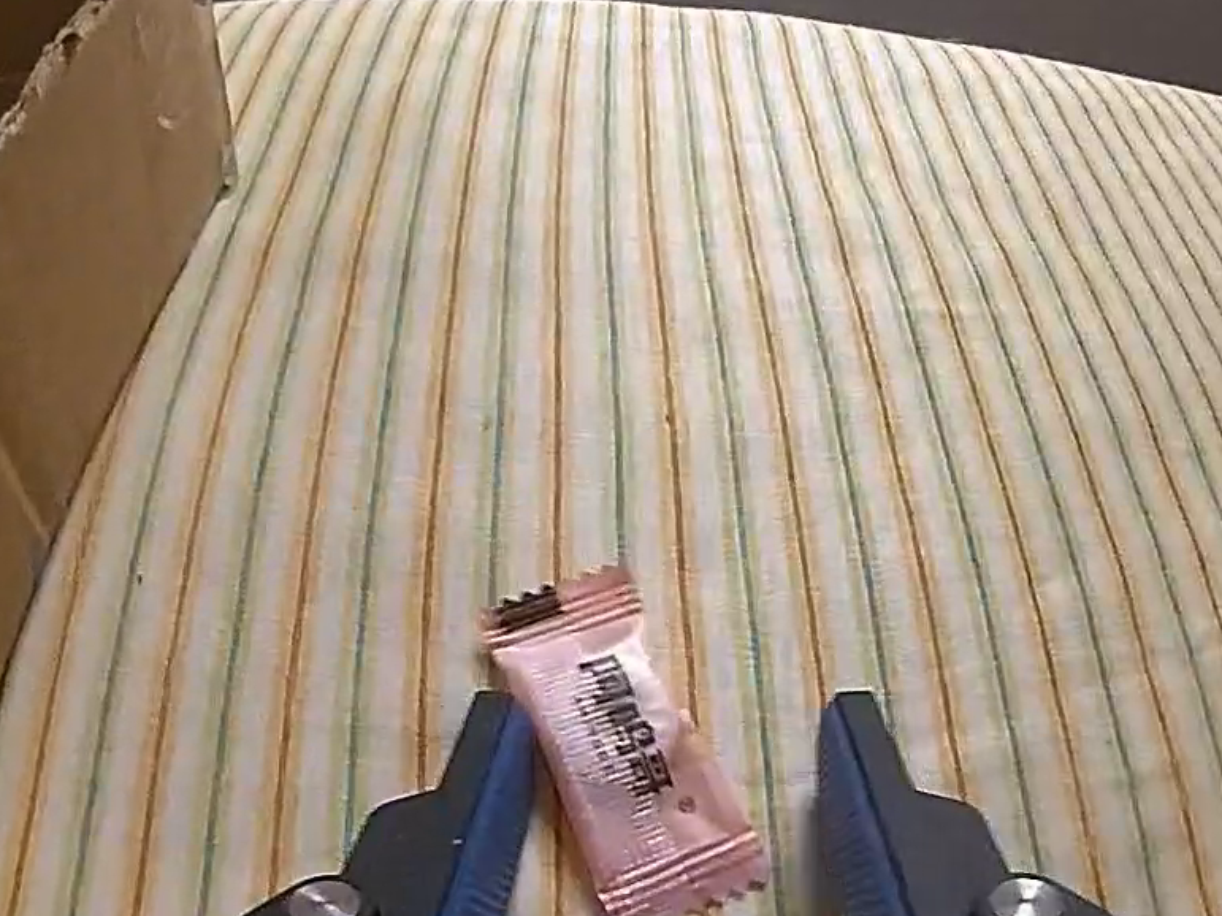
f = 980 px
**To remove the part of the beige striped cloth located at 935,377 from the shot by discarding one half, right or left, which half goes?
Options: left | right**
right

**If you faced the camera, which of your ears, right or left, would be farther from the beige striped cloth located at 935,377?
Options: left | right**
right

